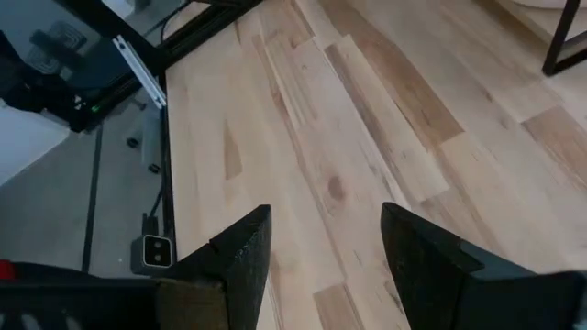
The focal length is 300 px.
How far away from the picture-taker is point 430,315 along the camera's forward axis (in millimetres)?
73

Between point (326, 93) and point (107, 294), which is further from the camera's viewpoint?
point (326, 93)

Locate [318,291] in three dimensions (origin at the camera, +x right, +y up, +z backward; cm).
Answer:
(2.3, -13.6, -32.1)

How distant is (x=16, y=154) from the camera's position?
2.729 m

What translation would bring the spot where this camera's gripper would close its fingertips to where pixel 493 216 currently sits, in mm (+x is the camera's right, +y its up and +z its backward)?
(173, -29, -166)

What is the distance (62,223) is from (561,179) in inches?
111.17

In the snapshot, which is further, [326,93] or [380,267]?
[326,93]

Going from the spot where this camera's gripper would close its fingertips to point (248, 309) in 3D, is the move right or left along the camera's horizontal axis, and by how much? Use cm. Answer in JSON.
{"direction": "left", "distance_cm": 2.3}

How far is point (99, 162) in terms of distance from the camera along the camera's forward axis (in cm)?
232.1

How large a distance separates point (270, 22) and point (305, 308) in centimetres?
48.9

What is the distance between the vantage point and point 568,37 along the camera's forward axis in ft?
0.878

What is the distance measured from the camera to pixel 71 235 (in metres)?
2.094

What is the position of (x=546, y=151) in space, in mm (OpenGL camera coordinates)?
(234, 13, -277)

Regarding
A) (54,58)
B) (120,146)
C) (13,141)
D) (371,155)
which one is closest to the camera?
(371,155)

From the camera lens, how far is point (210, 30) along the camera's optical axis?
2.035ft

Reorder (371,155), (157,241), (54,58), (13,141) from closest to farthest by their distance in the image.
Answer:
(371,155), (157,241), (54,58), (13,141)

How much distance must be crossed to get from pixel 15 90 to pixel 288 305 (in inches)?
27.45

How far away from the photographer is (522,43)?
328mm

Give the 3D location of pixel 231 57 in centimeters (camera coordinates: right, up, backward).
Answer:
(-12.6, 20.8, -56.6)

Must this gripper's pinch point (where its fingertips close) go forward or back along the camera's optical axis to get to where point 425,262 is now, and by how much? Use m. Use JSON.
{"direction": "back", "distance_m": 0.035}

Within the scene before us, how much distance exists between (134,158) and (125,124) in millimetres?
434

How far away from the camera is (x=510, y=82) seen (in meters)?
0.317

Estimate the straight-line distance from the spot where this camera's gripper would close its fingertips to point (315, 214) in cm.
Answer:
25.1

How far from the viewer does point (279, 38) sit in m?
0.524

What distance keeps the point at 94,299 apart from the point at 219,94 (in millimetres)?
535

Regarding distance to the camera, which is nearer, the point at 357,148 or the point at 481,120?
the point at 481,120

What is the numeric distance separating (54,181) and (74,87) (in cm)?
245.0
